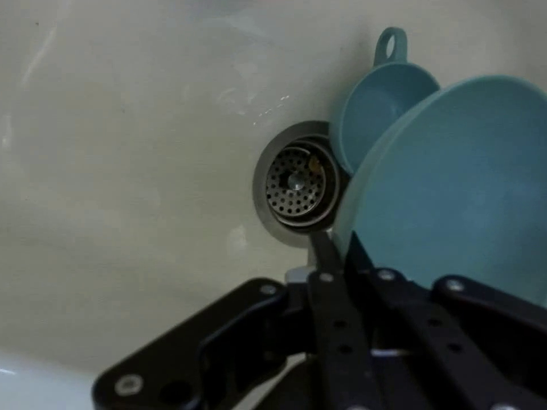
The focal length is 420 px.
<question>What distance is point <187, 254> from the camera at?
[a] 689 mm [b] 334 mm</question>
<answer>b</answer>
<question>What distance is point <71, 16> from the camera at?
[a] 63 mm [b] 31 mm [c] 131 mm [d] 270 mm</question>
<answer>d</answer>
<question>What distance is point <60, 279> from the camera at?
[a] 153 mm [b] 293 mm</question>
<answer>b</answer>
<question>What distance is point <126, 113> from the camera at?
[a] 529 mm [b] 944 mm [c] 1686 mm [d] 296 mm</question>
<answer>d</answer>
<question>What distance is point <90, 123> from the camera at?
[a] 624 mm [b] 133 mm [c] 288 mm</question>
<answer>c</answer>
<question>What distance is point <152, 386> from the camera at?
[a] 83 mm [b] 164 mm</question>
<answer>a</answer>
